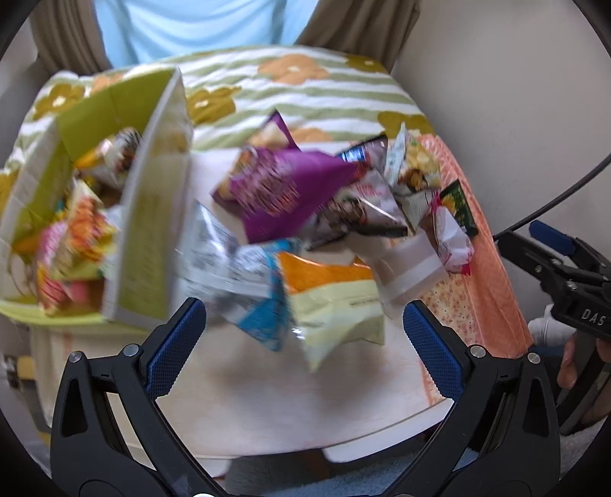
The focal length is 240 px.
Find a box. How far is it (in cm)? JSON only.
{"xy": [149, 102], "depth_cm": 20.9}
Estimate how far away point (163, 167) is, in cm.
17.7
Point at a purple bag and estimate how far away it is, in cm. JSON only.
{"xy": [281, 187], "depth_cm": 19.4}
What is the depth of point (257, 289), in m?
0.164
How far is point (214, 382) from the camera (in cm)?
17.1
